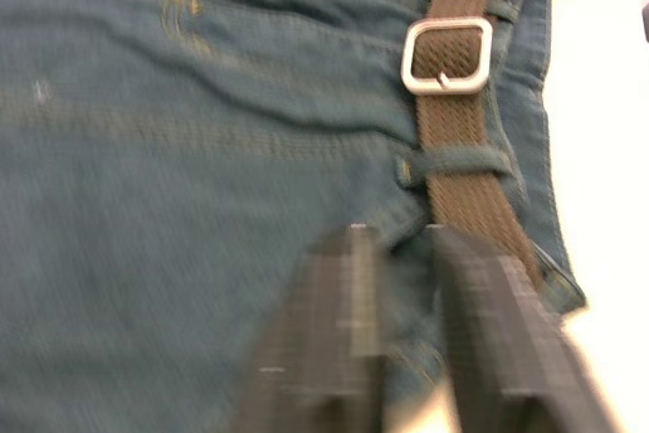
- How much is the width of the silver buckle?
- ~37 millimeters.
